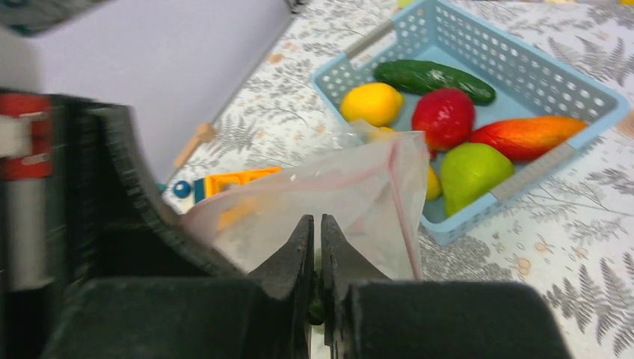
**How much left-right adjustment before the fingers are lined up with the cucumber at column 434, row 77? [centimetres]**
right: 15.3 cm

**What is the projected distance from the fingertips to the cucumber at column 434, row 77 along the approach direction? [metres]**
~0.303 m

